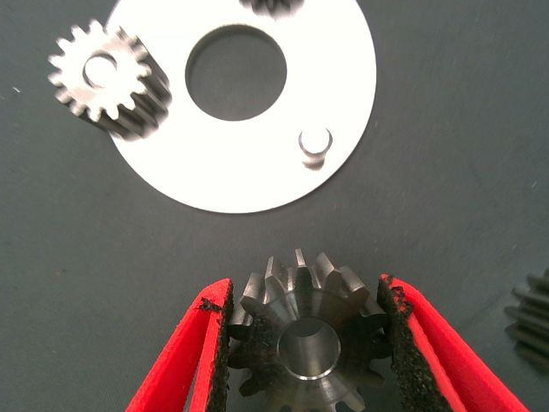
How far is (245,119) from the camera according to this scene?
170 mm

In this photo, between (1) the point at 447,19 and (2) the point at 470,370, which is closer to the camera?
(2) the point at 470,370

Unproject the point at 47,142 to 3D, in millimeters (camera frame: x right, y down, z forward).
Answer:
(-118, -33, 173)

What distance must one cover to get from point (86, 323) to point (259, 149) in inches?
4.85

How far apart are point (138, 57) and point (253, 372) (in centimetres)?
13.0

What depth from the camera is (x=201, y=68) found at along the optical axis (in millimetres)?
172

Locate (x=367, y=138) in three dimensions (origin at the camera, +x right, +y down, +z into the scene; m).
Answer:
(0.047, -0.035, 0.170)

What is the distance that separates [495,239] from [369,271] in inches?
2.63

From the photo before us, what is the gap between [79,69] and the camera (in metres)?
0.14

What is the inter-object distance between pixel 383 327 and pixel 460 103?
139 mm

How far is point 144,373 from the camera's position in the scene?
166mm

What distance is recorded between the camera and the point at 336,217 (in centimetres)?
16.8

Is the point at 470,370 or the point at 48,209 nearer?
the point at 470,370

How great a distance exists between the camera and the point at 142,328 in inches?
6.58

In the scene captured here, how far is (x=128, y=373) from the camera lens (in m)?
0.17

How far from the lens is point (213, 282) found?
0.17 m

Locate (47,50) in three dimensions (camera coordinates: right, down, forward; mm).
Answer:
(-120, -82, 175)

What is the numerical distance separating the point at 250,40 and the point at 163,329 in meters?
0.15

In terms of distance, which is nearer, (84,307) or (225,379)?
(225,379)

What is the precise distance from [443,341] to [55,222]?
18.1cm

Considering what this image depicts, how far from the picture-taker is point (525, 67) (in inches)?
6.73
